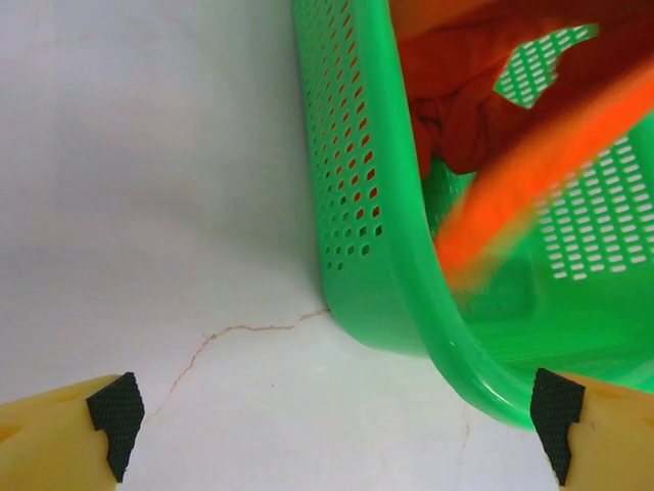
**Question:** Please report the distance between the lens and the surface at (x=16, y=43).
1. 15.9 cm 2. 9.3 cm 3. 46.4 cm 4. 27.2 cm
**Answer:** 1

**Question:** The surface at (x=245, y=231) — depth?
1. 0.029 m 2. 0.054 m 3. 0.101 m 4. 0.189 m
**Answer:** 4

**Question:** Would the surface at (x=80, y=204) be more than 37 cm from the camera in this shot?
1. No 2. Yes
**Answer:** 1

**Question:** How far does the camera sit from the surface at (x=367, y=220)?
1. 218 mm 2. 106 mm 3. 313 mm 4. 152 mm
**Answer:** 4

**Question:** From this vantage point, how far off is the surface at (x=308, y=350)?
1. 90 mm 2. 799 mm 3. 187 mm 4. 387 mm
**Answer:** 3

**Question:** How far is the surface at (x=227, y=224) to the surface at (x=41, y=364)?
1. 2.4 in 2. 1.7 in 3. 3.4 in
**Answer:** 3

